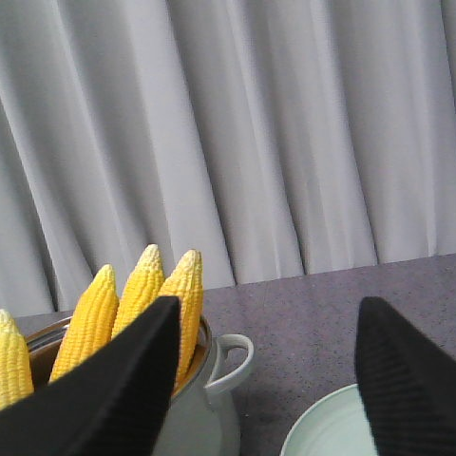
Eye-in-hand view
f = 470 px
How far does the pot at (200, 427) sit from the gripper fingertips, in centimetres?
Distance is 29.0 cm.
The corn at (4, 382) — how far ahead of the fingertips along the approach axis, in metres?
About 0.237 m along the axis.
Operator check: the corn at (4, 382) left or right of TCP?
My answer: left.
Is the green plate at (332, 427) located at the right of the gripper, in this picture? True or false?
true
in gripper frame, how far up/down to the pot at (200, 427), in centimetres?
For the arm to point straight at the pot at (200, 427), its up/down shift in the gripper's own frame is 21.8 cm down.
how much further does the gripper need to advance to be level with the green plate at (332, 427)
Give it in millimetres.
Still 251 mm.
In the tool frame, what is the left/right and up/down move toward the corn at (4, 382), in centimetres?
The alignment correction needed for the corn at (4, 382) in the gripper frame is 23.3 cm to the left and 21.7 cm down.
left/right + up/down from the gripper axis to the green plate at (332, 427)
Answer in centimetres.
Go 6.1 cm to the right and 28.7 cm down.
